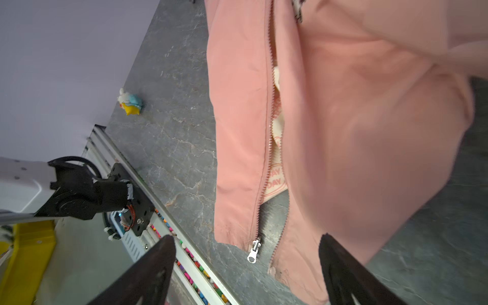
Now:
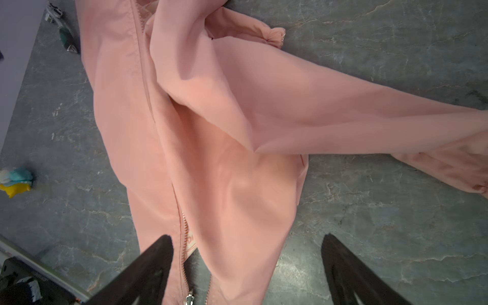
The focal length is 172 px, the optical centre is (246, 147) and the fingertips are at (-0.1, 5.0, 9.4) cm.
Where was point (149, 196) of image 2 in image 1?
[239, 132]
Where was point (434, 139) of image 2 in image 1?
out of view
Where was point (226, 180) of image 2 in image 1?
[344, 118]
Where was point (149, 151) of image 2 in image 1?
[249, 85]
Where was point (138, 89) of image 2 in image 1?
[255, 16]
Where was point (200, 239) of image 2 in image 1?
[300, 174]
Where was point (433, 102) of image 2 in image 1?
out of view
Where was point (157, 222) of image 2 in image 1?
[240, 160]
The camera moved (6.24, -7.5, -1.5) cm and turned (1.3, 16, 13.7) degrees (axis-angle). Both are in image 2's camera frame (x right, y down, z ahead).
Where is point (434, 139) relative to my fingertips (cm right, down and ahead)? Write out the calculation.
In image 1: out of view, so can't triangulate
Estimated depth ≈ 15.9 cm
Right of the camera ≈ 17.5 cm
Down from the camera ≈ -0.6 cm
From the fingertips = (right, down, depth) - fingertips = (17.5, -0.6, 15.9) - (-0.1, 5.0, 9.4) = (17.6, -5.6, 6.5) cm
Would closing now pinch that exact spot? no
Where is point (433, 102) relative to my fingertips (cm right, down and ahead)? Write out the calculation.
In image 1: out of view, so can't triangulate
Estimated depth ≈ 19.4 cm
Right of the camera ≈ 21.3 cm
Down from the camera ≈ -4.8 cm
From the fingertips = (right, down, depth) - fingertips = (21.3, -4.8, 19.4) - (-0.1, 5.0, 9.4) = (21.4, -9.8, 10.0) cm
Would closing now pinch that exact spot? no
